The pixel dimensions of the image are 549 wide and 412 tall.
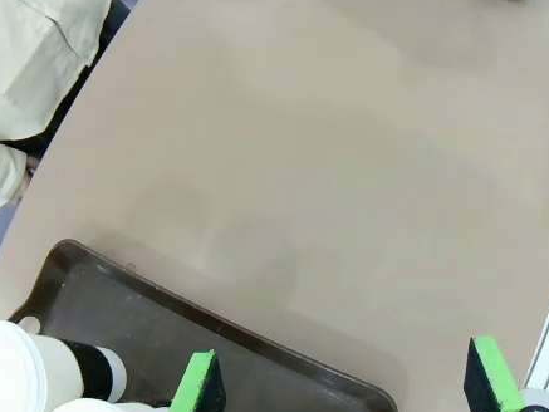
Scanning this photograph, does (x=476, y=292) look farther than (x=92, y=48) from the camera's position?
No

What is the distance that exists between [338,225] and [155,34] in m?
0.339

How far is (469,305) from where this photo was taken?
1.292 ft

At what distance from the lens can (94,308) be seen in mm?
453

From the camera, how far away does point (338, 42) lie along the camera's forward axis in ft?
1.616

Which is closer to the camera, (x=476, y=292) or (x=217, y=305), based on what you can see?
(x=476, y=292)

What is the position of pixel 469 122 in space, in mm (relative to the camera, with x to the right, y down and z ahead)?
(203, -88, 441)

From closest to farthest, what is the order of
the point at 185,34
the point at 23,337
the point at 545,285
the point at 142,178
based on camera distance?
the point at 23,337 → the point at 545,285 → the point at 142,178 → the point at 185,34

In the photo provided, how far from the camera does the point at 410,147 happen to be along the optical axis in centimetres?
44.5

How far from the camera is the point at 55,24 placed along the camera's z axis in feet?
1.831

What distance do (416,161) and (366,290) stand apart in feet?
0.455

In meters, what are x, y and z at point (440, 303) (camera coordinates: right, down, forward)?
(0.155, 0.090, 0.399)

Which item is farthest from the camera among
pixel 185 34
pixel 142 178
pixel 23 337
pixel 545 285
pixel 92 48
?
pixel 92 48

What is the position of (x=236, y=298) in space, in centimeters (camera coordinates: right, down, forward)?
(-3.7, 8.9, 43.4)

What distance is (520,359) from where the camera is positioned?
37.0 centimetres

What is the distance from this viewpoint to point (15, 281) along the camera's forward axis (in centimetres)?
48.2

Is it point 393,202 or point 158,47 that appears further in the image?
point 158,47

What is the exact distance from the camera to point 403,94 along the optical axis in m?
0.462

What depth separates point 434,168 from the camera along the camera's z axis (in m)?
0.435

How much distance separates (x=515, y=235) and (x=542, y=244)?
0.100 feet

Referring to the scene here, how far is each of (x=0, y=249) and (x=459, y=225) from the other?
1.741 feet

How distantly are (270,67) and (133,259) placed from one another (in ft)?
0.851

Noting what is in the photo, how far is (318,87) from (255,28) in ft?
0.379
